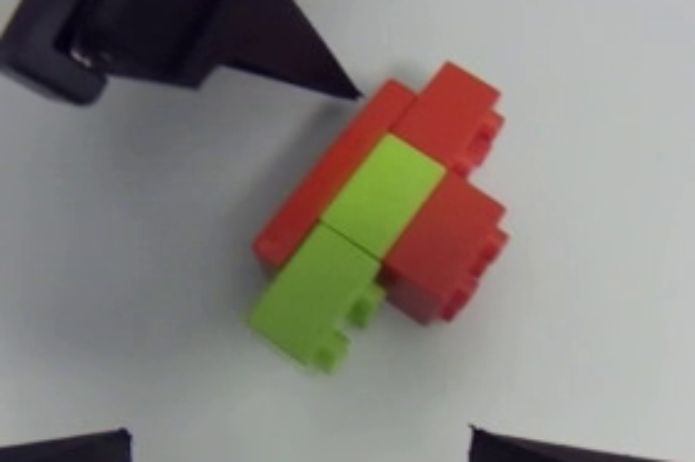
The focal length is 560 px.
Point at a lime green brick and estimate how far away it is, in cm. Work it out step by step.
Pixel: (391, 183)
Edge pixels: (355, 174), (412, 216)
Apparent size = √((412 - 355)² + (216 - 174)²) = 71 px
True size ≈ 1.8 cm
Depth = focal length × true size / apparent size = 560 × 1.8 / 71 = 14.2 cm
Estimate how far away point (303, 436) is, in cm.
15.7
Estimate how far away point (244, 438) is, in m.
0.158
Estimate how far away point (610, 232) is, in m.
0.164
